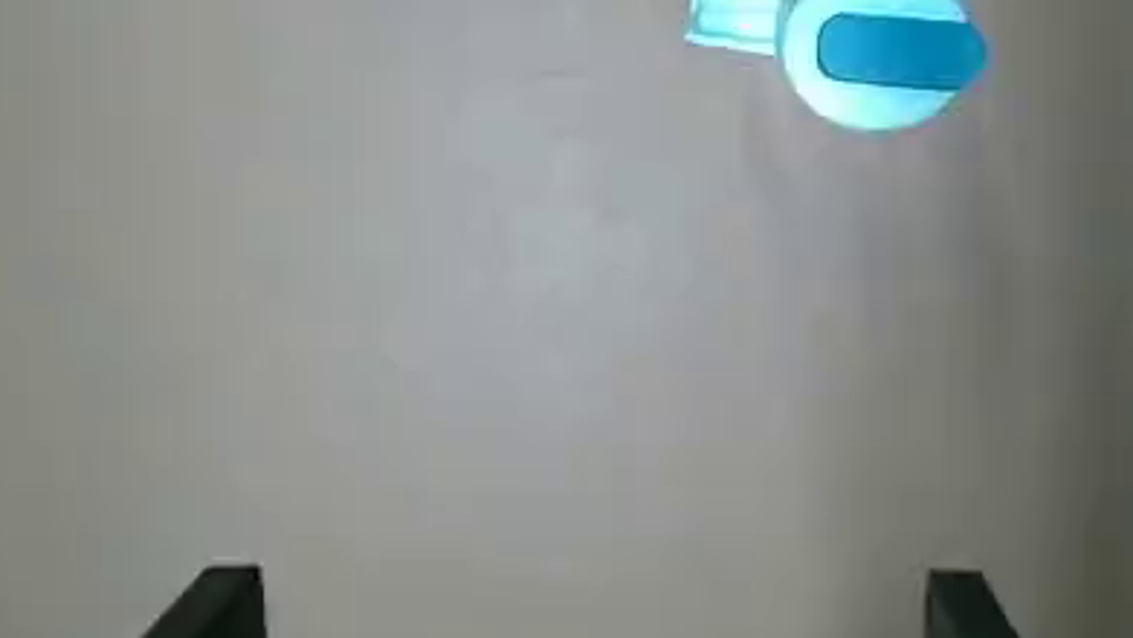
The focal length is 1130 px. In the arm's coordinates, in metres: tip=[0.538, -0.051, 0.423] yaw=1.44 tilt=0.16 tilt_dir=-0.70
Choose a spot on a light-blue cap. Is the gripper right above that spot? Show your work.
Light-blue cap: pixel (882, 36)
Spot straight below the gripper: (733, 107)
Gap right in the picture: about 0.055 m
Gap up in the picture: about 0.055 m
Picture right, in the arm's axes = (cos(yaw), sin(yaw)) = (cos(1.44), sin(1.44)) = (0.130, 0.991)
Picture up, in the arm's axes = (-sin(yaw), cos(yaw)) = (-0.991, 0.130)
Move = gap right * picture right + gap up * picture up = 0.055 * (0.130, 0.991) + 0.055 * (-0.991, 0.130) = (-0.047, 0.062) m
Target = tip + move = (0.538, -0.051) + (-0.047, 0.062) = (0.491, 0.011) m
Distance to move = sqrt((-0.047)^2 + 0.062^2) = 0.078 m
Lined up (within 0.02 m)? 0.078 >= 0.02, so no
